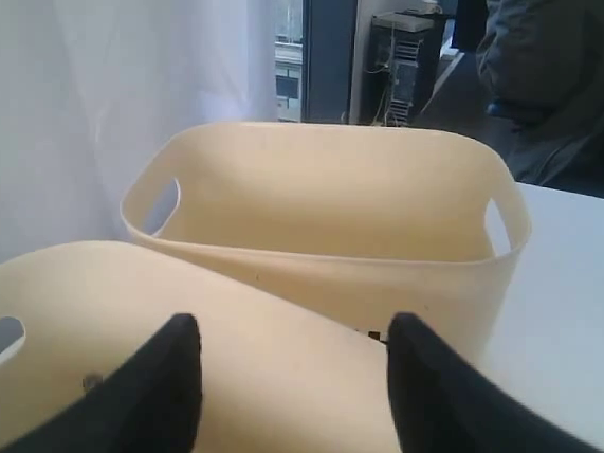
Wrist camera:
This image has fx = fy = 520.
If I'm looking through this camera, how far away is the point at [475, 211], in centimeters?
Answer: approximately 39.8cm
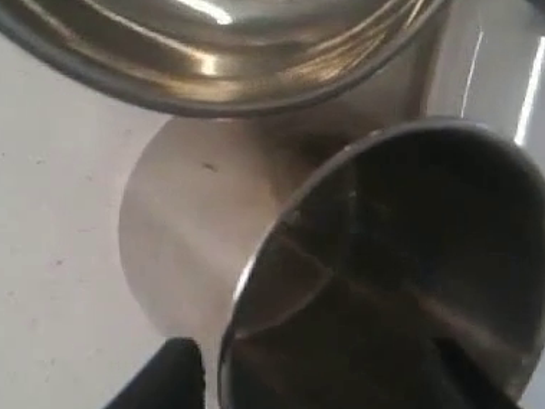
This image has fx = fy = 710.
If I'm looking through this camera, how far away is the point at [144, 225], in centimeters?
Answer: approximately 16.8cm
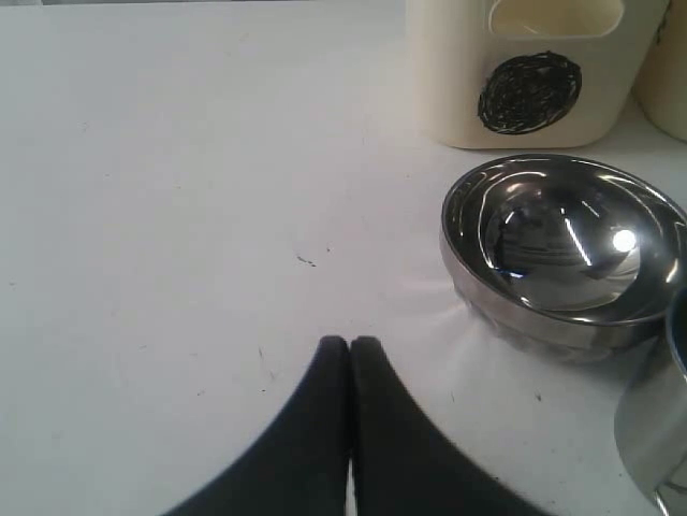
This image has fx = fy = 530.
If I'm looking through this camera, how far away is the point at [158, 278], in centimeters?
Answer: approximately 31.0cm
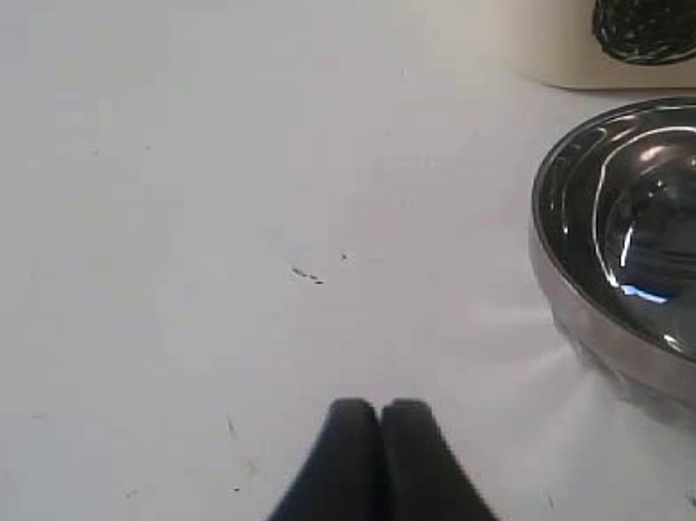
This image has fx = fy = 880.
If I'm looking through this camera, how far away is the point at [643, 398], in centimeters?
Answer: approximately 23.6cm
